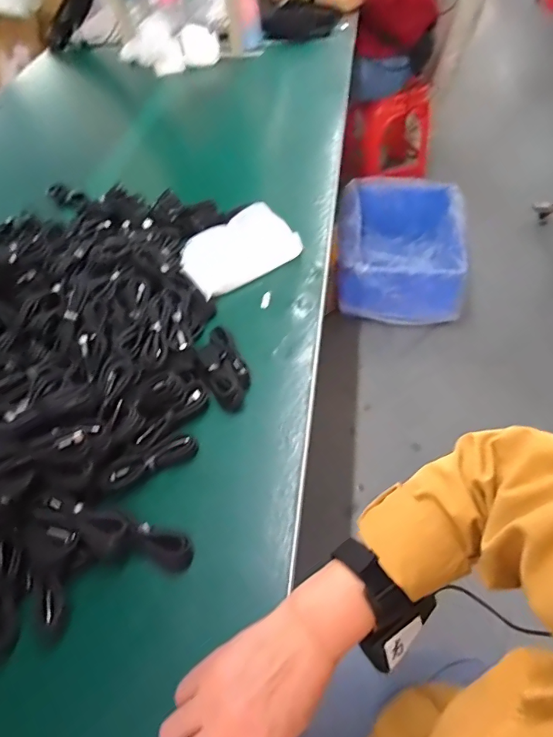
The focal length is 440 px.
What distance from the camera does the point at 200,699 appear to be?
0.300 metres

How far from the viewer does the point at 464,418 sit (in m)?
1.378

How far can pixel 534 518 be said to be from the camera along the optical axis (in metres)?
0.264

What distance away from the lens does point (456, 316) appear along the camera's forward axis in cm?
156.8

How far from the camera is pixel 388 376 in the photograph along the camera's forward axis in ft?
4.734

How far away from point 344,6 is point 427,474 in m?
1.673

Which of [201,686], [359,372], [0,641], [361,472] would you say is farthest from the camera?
[359,372]

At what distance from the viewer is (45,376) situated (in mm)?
496

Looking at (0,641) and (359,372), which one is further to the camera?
(359,372)

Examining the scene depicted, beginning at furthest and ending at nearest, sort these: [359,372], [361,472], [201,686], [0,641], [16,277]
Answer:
[359,372] → [361,472] → [16,277] → [0,641] → [201,686]

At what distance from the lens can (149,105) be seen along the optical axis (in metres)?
1.429

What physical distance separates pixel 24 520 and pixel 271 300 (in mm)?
417

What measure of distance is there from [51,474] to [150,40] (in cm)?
130.6

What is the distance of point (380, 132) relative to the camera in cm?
190.3

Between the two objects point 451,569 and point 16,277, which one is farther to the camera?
point 16,277

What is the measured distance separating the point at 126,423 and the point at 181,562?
167 mm

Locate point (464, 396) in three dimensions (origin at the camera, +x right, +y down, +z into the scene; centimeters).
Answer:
(62.2, 9.2, 144.0)

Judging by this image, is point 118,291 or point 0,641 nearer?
point 0,641

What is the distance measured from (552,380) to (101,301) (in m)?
1.472

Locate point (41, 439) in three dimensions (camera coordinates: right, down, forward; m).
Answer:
(-0.233, 0.070, 0.445)

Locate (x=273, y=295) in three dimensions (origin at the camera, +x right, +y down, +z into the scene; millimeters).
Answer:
(-4, -111, 675)

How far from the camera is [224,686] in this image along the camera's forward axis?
11.52 inches

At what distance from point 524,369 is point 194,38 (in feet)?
4.865
